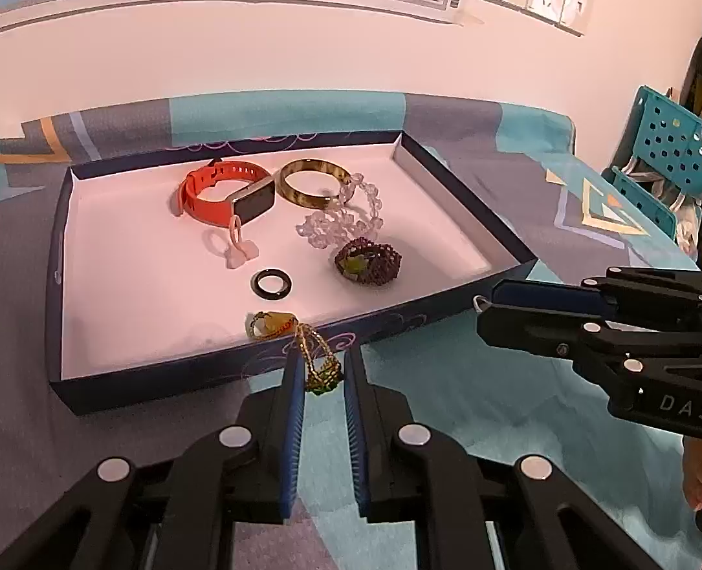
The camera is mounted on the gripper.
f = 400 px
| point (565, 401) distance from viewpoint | 22 centimeters |
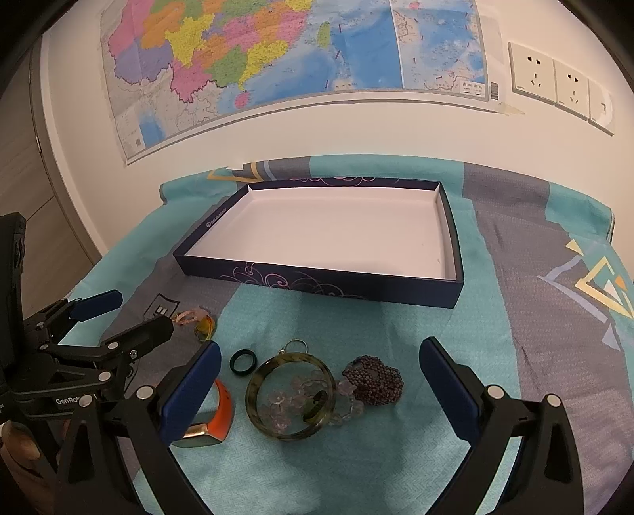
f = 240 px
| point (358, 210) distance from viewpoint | 30 centimeters |
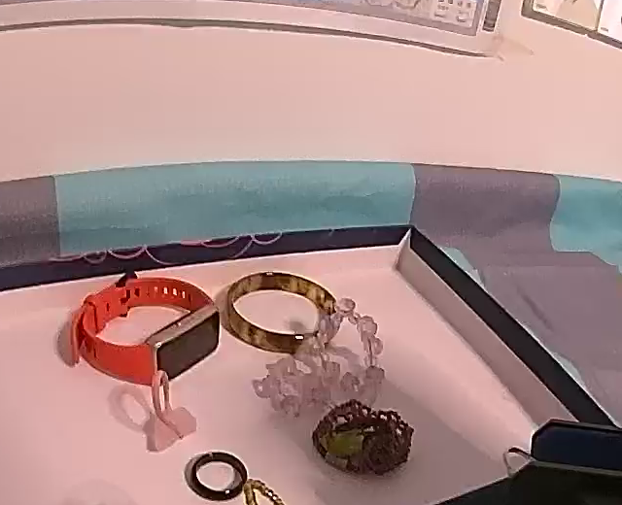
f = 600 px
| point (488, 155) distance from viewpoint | 49 centimeters |
